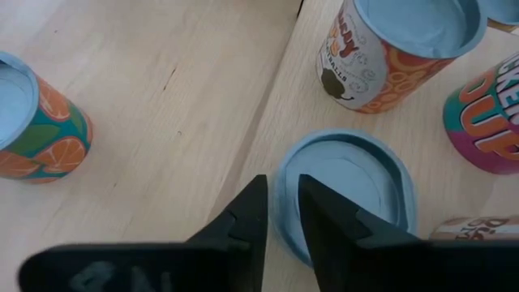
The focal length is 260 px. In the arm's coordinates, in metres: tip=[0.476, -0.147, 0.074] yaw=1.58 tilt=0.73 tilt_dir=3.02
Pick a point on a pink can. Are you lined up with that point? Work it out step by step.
Pink can: pixel (491, 113)
Going straight down, the gripper lands at: (276, 197)
Offset right in the image ≈ 0.112 m
Offset up in the image ≈ 0.043 m
Image right, in the arm's axes = (cos(yaw), sin(yaw)) = (cos(1.58), sin(1.58)) = (-0.009, 1.000)
Image up, in the arm's axes = (-sin(yaw), cos(yaw)) = (-1.000, -0.009)
Move = offset right · image right + offset up · image up = 0.112 · (-0.009, 1.000) + 0.043 · (-1.000, -0.009) = (-0.044, 0.112) m
Target = tip + move = (0.476, -0.147) + (-0.044, 0.112) = (0.432, -0.035) m
Length of the move = √((-0.044)² + 0.112²) = 0.120 m
Lined up (within 0.02 m)? 0.120 ≥ 0.02, so no
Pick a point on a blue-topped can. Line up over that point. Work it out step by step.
Blue-topped can: pixel (349, 182)
Going straight down, the gripper lands at: (276, 197)
Offset right in the image ≈ 0.033 m
Offset up in the image ≈ 0.007 m
Image right, in the arm's axes = (cos(yaw), sin(yaw)) = (cos(1.58), sin(1.58)) = (-0.009, 1.000)
Image up, in the arm's axes = (-sin(yaw), cos(yaw)) = (-1.000, -0.009)
Move = offset right · image right + offset up · image up = 0.033 · (-0.009, 1.000) + 0.007 · (-1.000, -0.009) = (-0.007, 0.033) m
Target = tip + move = (0.476, -0.147) + (-0.007, 0.033) = (0.469, -0.114) m
Length of the move = √((-0.007)² + 0.033²) = 0.034 m
Lined up before the move (within 0.02 m)? 0.034 ≥ 0.02, so no
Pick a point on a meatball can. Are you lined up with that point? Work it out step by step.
Meatball can: pixel (398, 49)
Going straight down, the gripper lands at: (276, 197)
Offset right in the image ≈ 0.048 m
Offset up in the image ≈ 0.059 m
Image right, in the arm's axes = (cos(yaw), sin(yaw)) = (cos(1.58), sin(1.58)) = (-0.009, 1.000)
Image up, in the arm's axes = (-sin(yaw), cos(yaw)) = (-1.000, -0.009)
Move = offset right · image right + offset up · image up = 0.048 · (-0.009, 1.000) + 0.059 · (-1.000, -0.009) = (-0.059, 0.047) m
Target = tip + move = (0.476, -0.147) + (-0.059, 0.047) = (0.417, -0.100) m
Length of the move = √((-0.059)² + 0.047²) = 0.075 m
Lined up (within 0.02 m)? 0.075 ≥ 0.02, so no
